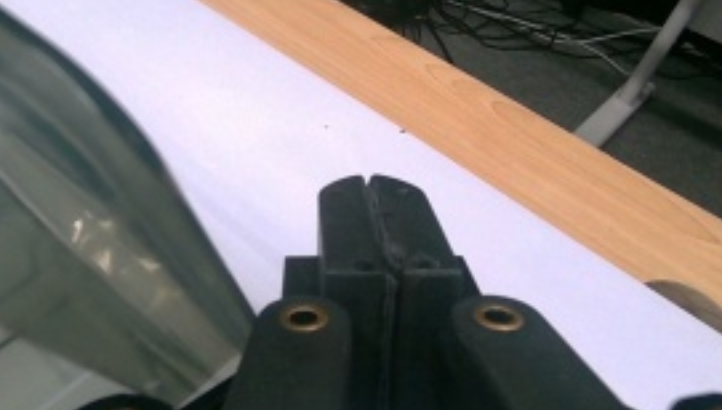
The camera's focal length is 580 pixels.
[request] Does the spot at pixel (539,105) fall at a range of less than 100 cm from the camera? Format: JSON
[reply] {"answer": false}
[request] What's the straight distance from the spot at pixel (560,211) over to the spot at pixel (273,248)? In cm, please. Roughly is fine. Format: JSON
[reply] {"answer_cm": 16}
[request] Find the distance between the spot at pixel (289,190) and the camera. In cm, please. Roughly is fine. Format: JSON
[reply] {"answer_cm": 25}
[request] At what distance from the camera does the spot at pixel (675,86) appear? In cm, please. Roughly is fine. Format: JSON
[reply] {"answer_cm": 169}
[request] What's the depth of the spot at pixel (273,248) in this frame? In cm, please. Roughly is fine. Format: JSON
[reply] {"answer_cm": 23}
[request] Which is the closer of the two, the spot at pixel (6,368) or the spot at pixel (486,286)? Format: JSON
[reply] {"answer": "spot at pixel (6,368)"}
